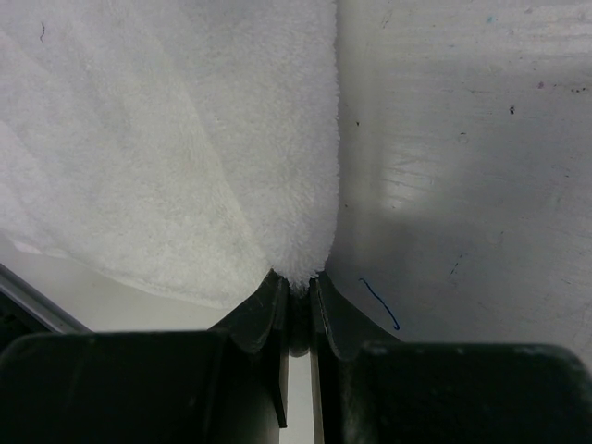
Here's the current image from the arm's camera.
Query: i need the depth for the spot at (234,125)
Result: Approximately 14.1 centimeters
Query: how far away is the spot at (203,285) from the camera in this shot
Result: Approximately 18.2 centimeters
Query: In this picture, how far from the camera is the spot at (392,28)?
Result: Approximately 10.8 centimeters
